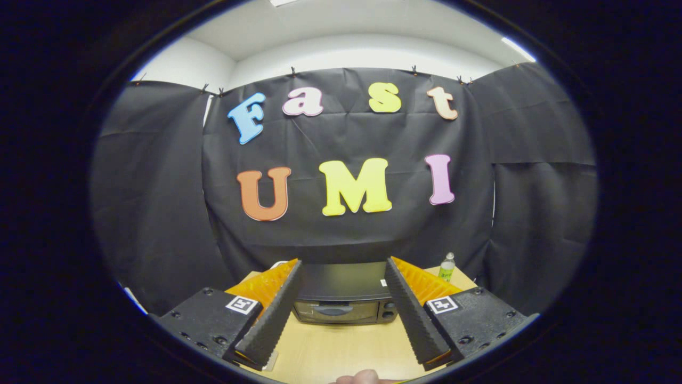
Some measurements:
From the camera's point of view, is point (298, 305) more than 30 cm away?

yes

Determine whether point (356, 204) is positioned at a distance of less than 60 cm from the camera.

no

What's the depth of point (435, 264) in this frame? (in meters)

approximately 0.876 m

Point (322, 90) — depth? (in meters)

approximately 0.849 m

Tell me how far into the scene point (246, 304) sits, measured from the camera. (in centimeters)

approximately 6.1 cm

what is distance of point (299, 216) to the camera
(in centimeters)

approximately 85.7 cm

